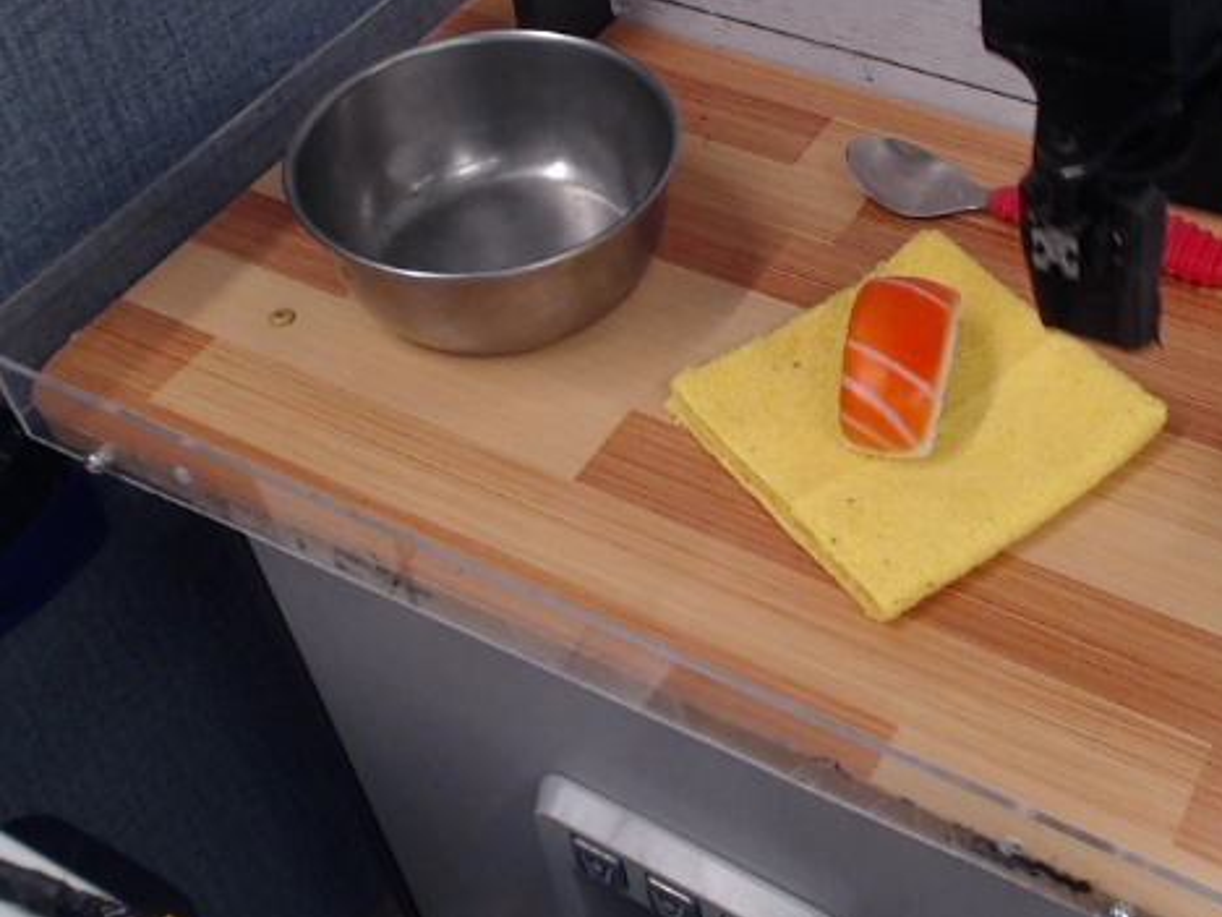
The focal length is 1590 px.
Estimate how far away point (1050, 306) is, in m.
0.36
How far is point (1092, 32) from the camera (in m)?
0.33
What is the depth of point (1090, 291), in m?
0.36
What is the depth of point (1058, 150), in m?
0.32
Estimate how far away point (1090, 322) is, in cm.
36.3
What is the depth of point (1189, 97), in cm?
36.1
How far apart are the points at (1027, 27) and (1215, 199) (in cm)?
8.4
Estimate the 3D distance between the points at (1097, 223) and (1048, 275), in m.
0.03
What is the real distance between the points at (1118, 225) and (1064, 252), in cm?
1.3
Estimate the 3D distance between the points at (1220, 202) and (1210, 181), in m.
0.006
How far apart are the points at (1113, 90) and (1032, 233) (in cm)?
3.5
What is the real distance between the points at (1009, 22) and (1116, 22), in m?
0.03
